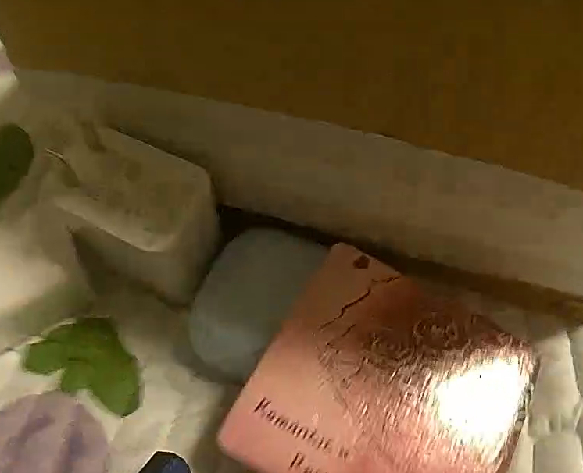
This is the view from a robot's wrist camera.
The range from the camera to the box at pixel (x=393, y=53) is 9 cm.
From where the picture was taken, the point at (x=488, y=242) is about 12 cm away.
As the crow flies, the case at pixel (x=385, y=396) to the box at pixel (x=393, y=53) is 8 cm.
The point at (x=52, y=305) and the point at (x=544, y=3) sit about 16 cm from each other.
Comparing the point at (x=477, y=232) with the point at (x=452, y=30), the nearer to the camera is the point at (x=452, y=30).
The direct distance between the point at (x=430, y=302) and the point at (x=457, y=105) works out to 6 cm.
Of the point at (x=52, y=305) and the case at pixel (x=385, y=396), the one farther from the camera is the point at (x=52, y=305).
